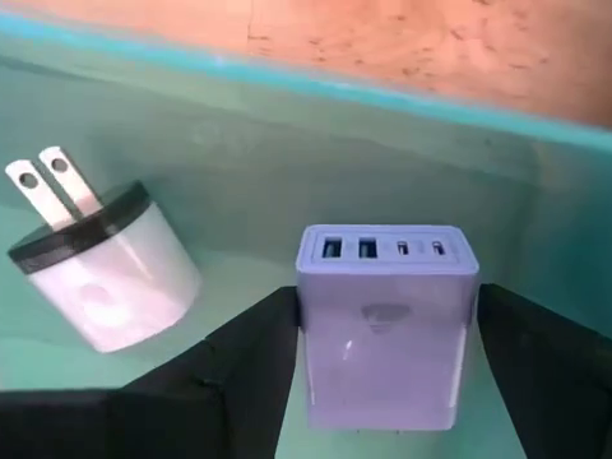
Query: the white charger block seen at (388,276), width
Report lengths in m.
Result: Roughly 0.040m.
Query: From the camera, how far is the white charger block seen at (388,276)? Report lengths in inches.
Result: Roughly 3.8in.
